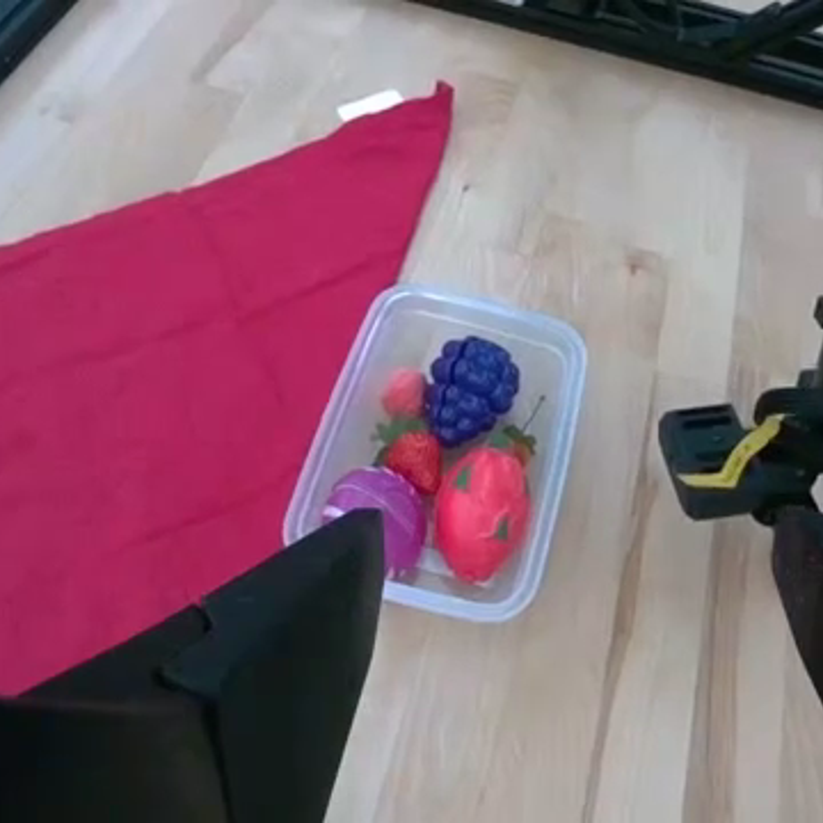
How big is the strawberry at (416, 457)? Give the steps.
Physical size ~ 3.3 cm
Edges: (378, 457), (440, 457)
Size in the image = 440 - 378 = 62 px
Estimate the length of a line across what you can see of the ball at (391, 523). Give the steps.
Physical size ~ 5.2 cm
Edges: (338, 480), (421, 548)
Size in the image = sqrt((421 - 338)**2 + (548 - 480)**2) = 107 px
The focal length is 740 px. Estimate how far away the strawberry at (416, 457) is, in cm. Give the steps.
Distance from the camera = focal length * physical size / size in the image = 740 * 3.3 / 62 = 39.4 cm
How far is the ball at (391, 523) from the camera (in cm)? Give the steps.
Distance from the camera = focal length * physical size / size in the image = 740 * 5.2 / 107 = 36.0 cm
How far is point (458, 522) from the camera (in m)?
0.361
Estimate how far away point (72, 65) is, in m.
0.532
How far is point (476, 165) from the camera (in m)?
0.537
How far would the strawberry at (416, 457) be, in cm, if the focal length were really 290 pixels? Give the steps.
Distance from the camera = focal length * physical size / size in the image = 290 * 3.3 / 62 = 15.4 cm
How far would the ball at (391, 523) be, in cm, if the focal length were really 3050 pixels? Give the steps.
Distance from the camera = focal length * physical size / size in the image = 3050 * 5.2 / 107 = 148.2 cm
